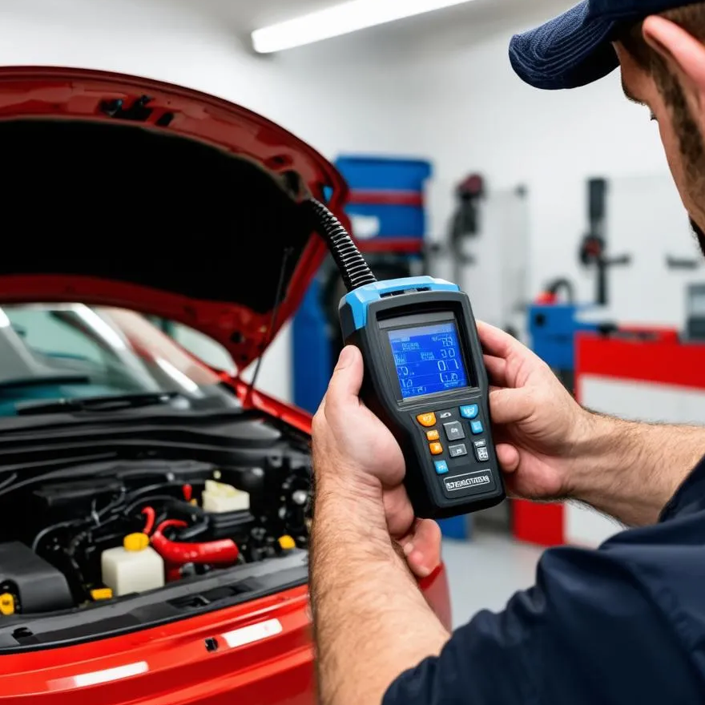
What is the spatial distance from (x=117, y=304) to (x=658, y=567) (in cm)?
178

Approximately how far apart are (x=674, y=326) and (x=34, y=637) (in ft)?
11.6

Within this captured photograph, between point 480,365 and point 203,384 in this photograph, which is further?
point 203,384

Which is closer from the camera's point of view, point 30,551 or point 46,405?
point 30,551

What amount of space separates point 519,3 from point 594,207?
3.84 feet

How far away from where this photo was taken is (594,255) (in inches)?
181

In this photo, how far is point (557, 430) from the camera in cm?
115

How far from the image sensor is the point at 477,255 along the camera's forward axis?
195 inches

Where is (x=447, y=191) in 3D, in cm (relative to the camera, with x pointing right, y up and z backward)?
(56, 95, -495)

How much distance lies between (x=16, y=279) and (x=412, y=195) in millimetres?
3449

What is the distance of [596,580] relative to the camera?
0.63m

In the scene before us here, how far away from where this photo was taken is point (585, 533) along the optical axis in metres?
3.64

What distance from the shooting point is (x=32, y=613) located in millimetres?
1419

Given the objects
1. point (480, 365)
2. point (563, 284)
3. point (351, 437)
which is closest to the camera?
point (351, 437)

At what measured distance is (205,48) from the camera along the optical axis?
16.7ft

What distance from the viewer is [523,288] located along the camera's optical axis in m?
5.03

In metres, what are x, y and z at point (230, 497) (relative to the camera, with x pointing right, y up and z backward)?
(-0.26, -0.31, -1.77)

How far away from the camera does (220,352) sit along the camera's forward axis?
5.02 metres

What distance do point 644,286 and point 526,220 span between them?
93 centimetres

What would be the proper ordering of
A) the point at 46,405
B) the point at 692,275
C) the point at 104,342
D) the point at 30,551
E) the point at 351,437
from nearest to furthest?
the point at 351,437 < the point at 30,551 < the point at 46,405 < the point at 104,342 < the point at 692,275

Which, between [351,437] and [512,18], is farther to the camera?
[512,18]

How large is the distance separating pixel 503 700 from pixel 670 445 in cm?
69

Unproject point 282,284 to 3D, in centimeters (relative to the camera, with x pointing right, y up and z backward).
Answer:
(-17, 16, -202)
